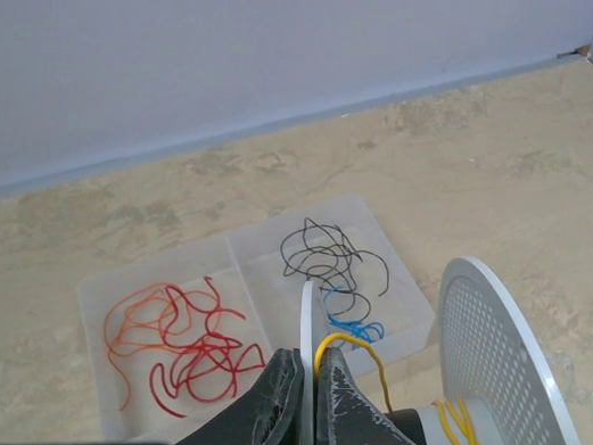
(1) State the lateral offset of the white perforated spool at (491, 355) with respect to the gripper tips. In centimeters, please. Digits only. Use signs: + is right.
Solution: +5.9
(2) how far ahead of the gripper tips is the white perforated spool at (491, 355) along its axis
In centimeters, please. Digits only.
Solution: 1.0
